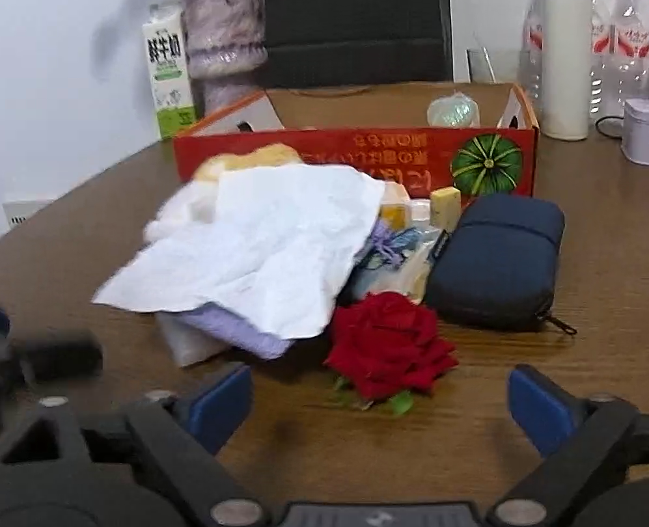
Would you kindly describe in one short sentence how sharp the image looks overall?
The image looks somewhat soft, with little fine detail.

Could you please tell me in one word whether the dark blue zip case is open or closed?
Closed

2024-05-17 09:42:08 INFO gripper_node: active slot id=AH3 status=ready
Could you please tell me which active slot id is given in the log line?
The active slot id is AH3.

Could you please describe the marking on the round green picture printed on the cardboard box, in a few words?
Light lines radiating from the centre

Can you see whether the spot at pixel column 166, row 278 or the spot at pixel column 164, row 200 is farther from the camera? Answer in a sentence.
Of the spot at pixel column 166, row 278 and the spot at pixel column 164, row 200, the more remote from the camera is the spot at pixel column 164, row 200.

